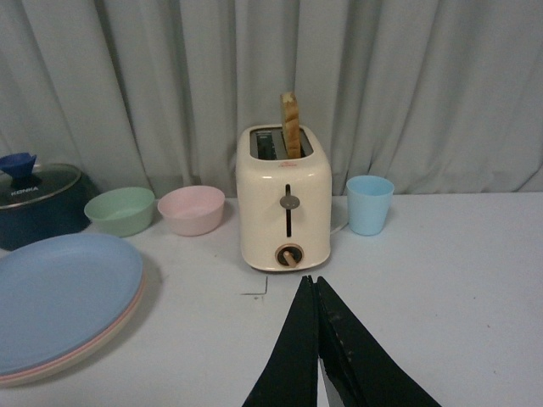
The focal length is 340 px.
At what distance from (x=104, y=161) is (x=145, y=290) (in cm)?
29.5

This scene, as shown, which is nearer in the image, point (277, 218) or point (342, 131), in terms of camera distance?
point (277, 218)

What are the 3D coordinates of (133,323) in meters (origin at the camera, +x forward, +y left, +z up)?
(0.419, 0.173, -0.145)

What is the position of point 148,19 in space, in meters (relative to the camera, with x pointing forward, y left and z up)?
(0.493, 0.183, 0.277)

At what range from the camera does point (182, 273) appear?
501 mm

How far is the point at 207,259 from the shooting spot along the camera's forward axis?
529 mm

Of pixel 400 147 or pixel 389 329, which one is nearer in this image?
pixel 389 329

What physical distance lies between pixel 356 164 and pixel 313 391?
0.610 meters

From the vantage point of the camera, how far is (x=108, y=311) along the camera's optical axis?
1.404ft

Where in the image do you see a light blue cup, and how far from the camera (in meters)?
(370, 205), 0.535 meters

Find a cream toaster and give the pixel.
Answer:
[283, 209]

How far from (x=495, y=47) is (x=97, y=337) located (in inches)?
27.01

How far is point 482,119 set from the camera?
1.928 ft

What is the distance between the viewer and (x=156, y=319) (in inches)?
16.73

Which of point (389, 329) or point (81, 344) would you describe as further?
point (389, 329)

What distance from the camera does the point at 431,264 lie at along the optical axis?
0.506 m

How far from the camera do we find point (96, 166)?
64.0 cm

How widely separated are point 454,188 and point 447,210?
0.245ft

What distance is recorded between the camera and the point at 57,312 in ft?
1.418
